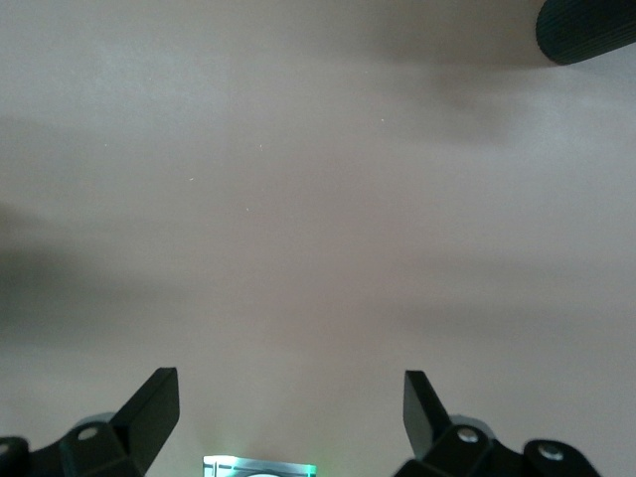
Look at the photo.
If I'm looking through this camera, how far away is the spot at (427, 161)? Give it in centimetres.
About 54.4 centimetres.
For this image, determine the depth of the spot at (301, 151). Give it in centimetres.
About 54.4 centimetres.
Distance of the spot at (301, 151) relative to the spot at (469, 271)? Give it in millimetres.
About 307 millimetres.
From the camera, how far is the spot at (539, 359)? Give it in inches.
About 24.0 inches.
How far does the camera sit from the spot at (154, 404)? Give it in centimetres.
About 12.8 centimetres.
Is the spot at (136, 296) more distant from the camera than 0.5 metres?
Yes.
